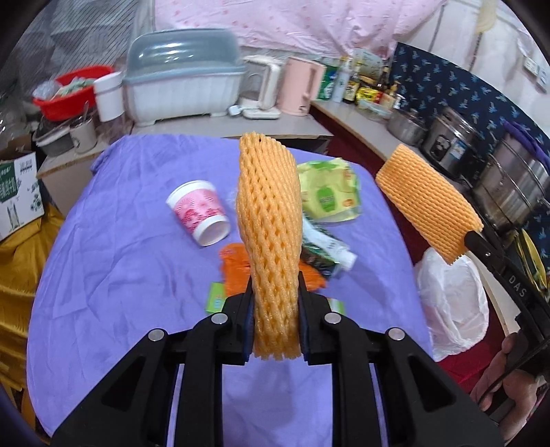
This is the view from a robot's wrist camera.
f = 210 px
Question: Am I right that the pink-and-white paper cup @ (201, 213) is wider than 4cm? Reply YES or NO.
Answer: YES

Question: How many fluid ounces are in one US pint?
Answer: 16 US fluid ounces

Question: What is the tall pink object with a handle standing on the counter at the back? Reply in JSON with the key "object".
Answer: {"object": "kettle"}

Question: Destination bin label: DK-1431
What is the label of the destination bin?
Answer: The destination bin's label is DK-1431.

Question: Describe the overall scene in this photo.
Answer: A table with a purple-blue cover holds a small pile of packets and wrappers, with black gripper jaws reaching in from the bottom and right edges. Behind it, a cluttered kitchen counter holds tubs, kettles, bottles and metal pots. A white plastic bag hangs on the right side.

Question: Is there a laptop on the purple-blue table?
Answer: No, there is no laptop on the table.

